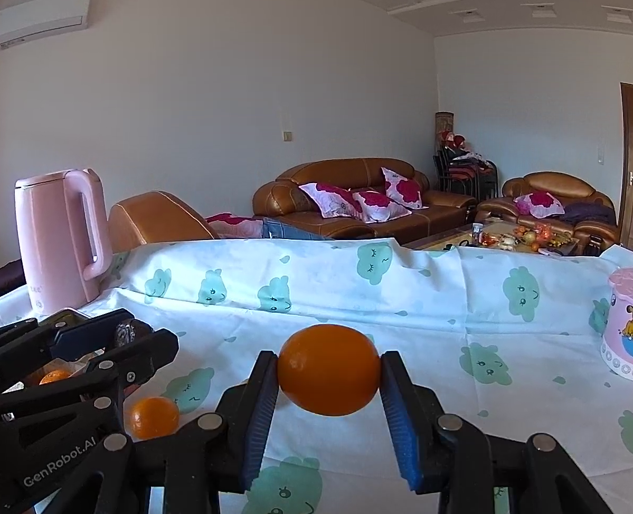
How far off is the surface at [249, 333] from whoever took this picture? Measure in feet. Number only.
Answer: 1.1
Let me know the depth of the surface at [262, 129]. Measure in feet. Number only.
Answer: 8.4
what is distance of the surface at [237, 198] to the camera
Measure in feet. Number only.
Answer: 8.4
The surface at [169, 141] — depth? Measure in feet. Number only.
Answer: 6.9
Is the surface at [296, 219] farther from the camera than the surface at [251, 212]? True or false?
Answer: false
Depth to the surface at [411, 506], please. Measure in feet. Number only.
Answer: 0.4
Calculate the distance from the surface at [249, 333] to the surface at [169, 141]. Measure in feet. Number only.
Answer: 7.4
